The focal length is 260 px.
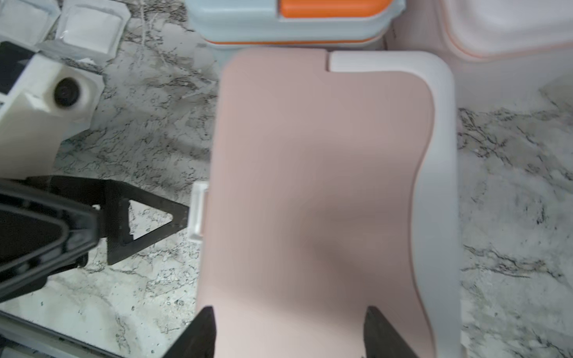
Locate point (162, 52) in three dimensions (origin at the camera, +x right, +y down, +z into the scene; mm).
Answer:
(-172, -163, 364)

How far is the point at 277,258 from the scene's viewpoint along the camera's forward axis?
16.0cm

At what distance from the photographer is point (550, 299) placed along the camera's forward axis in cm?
27.6

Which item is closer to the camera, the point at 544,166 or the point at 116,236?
the point at 116,236

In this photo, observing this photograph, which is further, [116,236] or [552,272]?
[552,272]

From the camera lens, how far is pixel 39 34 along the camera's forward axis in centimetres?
38.2

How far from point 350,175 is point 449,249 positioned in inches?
2.66

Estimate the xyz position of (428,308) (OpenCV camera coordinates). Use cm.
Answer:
(8.0, 6.8, 14.6)

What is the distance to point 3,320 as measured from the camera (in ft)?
1.075

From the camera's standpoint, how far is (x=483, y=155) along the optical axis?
303mm

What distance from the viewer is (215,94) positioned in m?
0.347

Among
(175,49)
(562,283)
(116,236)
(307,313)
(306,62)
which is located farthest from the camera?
(175,49)

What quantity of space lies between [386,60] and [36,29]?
49.8 centimetres

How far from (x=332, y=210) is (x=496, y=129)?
27.6 centimetres

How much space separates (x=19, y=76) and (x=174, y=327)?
263 millimetres

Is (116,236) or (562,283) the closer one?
(116,236)

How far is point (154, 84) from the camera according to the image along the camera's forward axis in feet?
1.172

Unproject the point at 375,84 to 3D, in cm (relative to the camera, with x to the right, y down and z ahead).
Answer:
(5.7, -5.6, 16.6)

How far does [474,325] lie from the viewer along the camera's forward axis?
0.279 m

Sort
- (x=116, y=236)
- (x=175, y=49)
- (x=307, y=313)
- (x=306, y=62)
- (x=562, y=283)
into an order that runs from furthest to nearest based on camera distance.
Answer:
1. (x=175, y=49)
2. (x=562, y=283)
3. (x=116, y=236)
4. (x=306, y=62)
5. (x=307, y=313)

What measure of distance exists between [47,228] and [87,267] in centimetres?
25.4

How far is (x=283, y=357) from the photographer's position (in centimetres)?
15.3

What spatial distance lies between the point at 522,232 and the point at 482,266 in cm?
5.8
